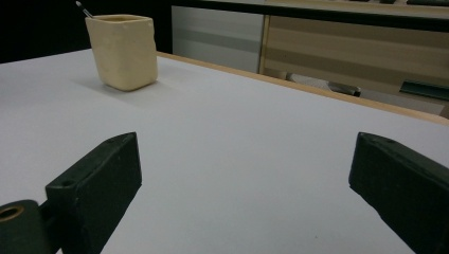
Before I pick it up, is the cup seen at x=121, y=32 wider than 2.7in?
Yes
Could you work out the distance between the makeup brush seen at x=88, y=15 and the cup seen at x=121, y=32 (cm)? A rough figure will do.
7cm
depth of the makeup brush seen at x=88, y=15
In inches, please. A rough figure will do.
14in
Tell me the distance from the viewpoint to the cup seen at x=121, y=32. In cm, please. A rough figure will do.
33cm
